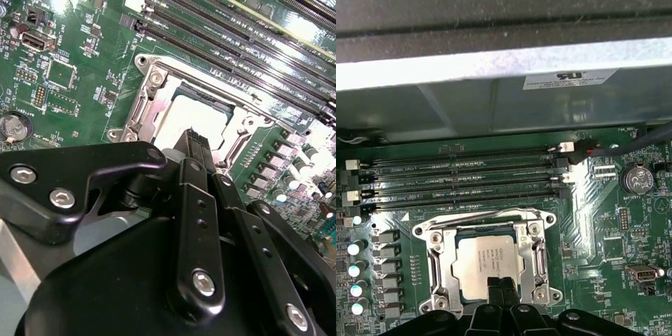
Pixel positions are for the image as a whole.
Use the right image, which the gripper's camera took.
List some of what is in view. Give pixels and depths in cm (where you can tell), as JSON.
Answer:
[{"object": "silver cpu cover", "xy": [438, 266], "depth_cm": 19.3}, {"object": "thin wire lever", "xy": [487, 215]}, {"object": "coin battery", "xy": [638, 179], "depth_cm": 20.6}]

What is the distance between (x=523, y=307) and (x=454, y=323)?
28 mm

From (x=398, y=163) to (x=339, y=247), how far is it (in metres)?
0.074

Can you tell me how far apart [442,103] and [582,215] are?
13.9 cm

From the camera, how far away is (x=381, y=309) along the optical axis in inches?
7.64

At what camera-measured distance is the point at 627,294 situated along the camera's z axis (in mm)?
208

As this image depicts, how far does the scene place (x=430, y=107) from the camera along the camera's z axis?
0.416 feet

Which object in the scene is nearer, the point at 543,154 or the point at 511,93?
the point at 511,93

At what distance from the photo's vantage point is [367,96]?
0.363 feet

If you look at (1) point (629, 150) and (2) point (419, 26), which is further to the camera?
(1) point (629, 150)

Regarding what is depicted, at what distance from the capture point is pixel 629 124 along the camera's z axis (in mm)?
211

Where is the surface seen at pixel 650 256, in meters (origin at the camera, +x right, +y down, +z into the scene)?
(0.108, 0.065, 0.211)

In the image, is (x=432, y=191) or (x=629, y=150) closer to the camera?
(x=629, y=150)

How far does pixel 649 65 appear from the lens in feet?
0.195

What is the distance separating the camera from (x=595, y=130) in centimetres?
21.1

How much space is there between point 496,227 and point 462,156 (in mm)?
56

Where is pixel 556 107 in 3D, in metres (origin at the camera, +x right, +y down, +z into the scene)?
(0.026, -0.030, 0.141)

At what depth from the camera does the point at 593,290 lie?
0.206m
